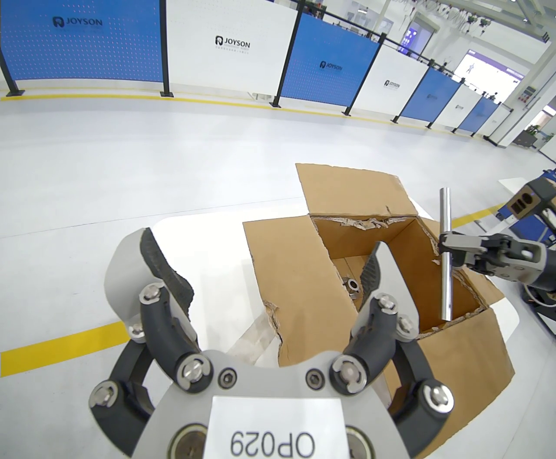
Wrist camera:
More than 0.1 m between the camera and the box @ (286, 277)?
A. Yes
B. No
A
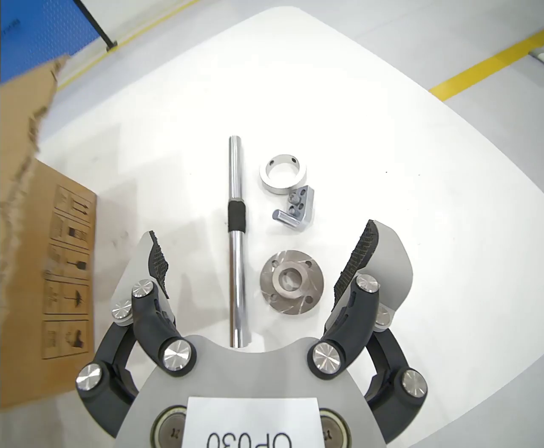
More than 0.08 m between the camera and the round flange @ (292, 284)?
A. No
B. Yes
B
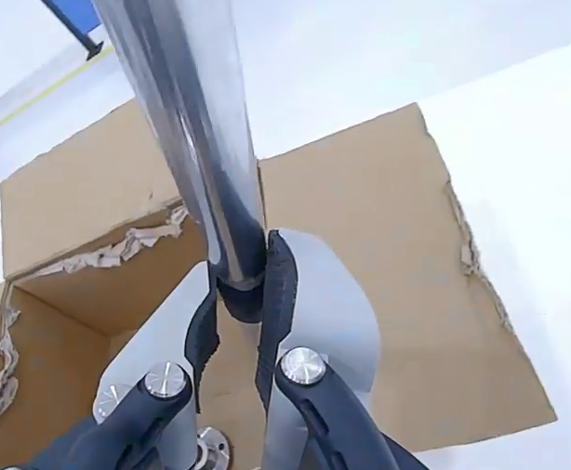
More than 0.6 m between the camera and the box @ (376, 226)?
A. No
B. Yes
A
